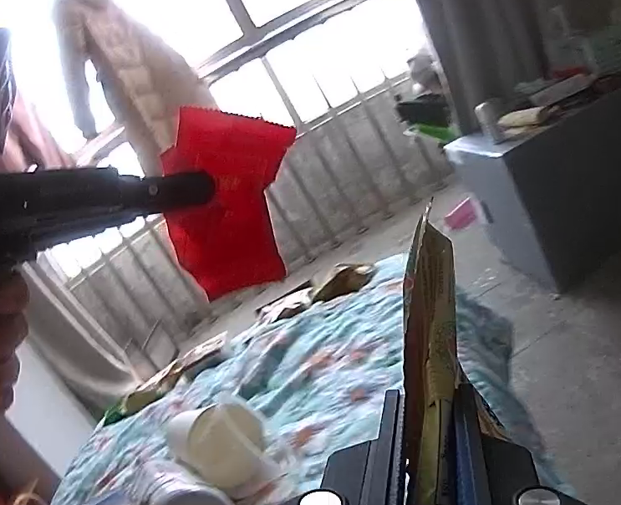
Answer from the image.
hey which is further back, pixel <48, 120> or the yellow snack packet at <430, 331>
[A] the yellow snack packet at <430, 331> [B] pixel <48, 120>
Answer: B
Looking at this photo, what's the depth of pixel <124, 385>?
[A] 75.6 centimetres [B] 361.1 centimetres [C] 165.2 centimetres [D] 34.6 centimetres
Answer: C
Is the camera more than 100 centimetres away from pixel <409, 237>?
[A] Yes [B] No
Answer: A
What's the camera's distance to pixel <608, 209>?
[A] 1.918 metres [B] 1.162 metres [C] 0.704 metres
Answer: B
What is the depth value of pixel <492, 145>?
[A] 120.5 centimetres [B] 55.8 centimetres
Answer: A
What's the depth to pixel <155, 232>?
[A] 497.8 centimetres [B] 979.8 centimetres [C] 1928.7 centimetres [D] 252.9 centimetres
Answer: D
